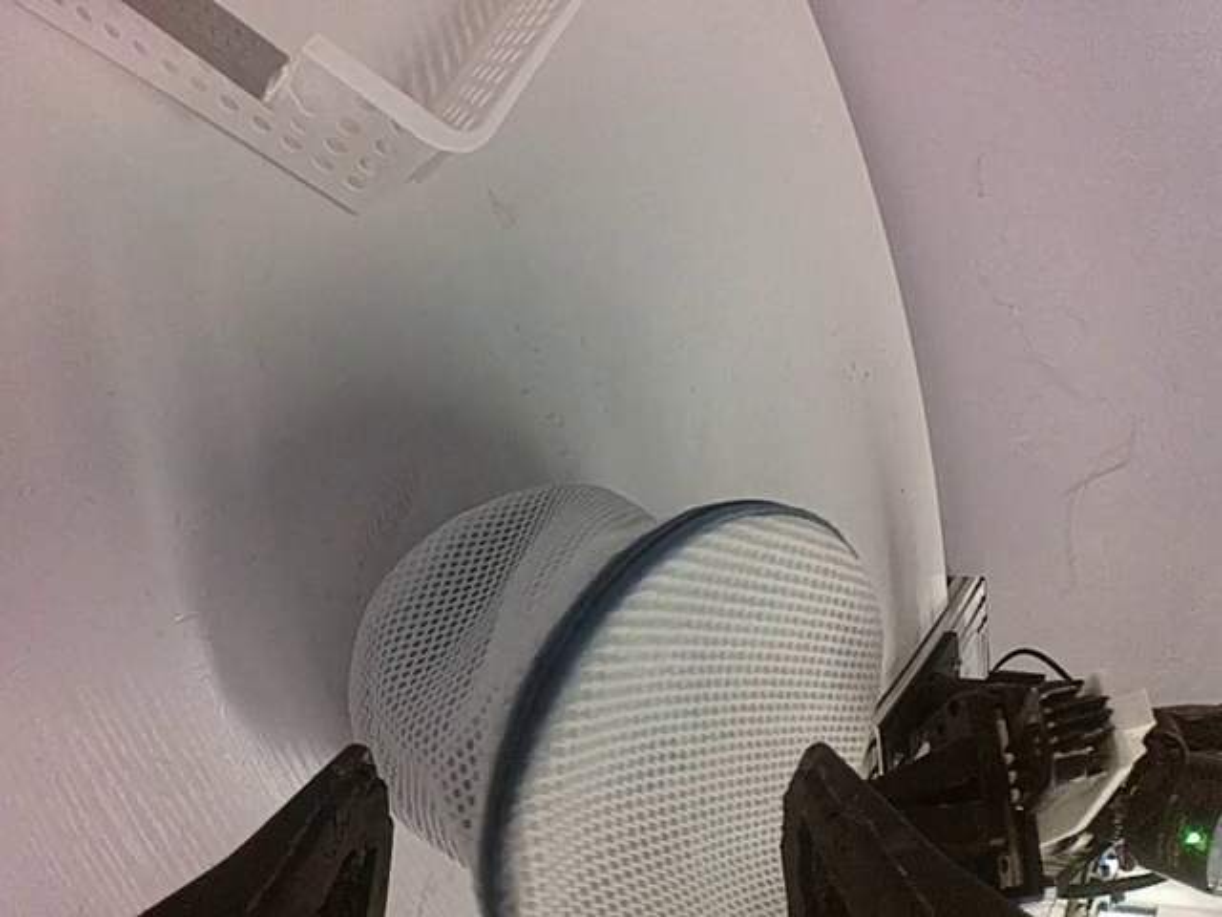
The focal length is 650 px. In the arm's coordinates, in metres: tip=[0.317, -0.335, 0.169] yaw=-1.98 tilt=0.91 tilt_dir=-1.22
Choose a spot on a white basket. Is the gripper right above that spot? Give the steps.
White basket: at (354, 132)
Spot straight below the gripper: (455, 727)
Gap right in the picture: about -0.008 m
Gap up in the picture: about 0.166 m
Picture right, in the arm's axes = (cos(yaw), sin(yaw)) = (cos(-1.98), sin(-1.98)) = (-0.398, -0.917)
Picture up, in the arm's axes = (-sin(yaw), cos(yaw)) = (0.917, -0.398)
Move = gap right * picture right + gap up * picture up = -0.008 * (-0.398, -0.917) + 0.166 * (0.917, -0.398) = (0.155, -0.059) m
Target = tip + move = (0.317, -0.335) + (0.155, -0.059) = (0.472, -0.394) m
Length of the move = sqrt(0.155^2 + (-0.059)^2) = 0.166 m
Lined up (within 0.02 m)? 0.166 >= 0.02, so no
